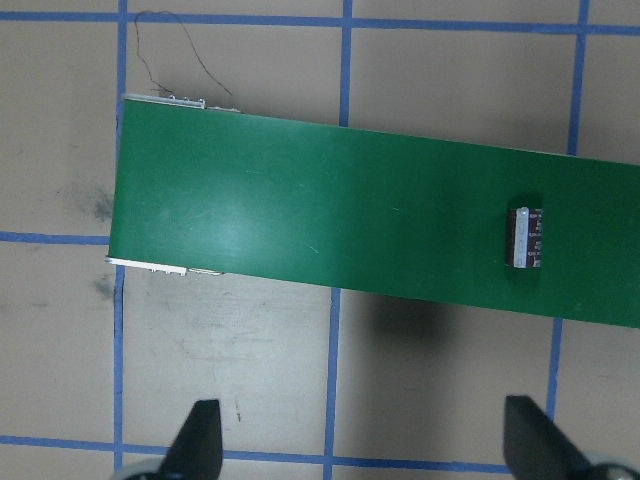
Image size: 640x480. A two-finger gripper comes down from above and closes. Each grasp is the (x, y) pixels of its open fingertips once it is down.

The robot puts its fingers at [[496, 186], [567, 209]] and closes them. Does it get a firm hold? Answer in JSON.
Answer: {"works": false, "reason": "slips"}

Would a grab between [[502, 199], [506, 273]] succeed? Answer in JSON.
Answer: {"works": false, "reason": "slips"}

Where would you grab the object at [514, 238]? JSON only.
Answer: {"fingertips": [[498, 236], [546, 237]]}

